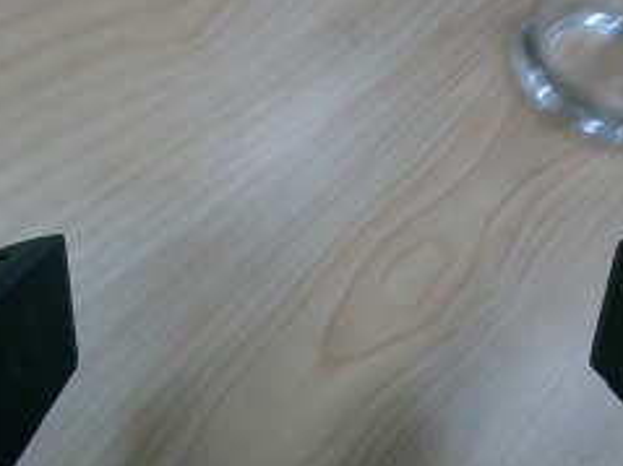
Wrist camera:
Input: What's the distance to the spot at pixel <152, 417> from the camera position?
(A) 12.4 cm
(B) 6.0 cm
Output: A
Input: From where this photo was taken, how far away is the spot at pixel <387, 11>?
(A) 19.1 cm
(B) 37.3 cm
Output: A
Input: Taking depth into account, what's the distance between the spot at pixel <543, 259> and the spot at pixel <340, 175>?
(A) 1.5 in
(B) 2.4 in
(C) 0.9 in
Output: B
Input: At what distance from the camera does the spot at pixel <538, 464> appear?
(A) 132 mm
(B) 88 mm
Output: A
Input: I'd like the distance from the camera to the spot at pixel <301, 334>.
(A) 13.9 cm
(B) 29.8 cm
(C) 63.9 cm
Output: A
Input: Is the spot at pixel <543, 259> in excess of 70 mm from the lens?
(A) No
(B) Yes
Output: B
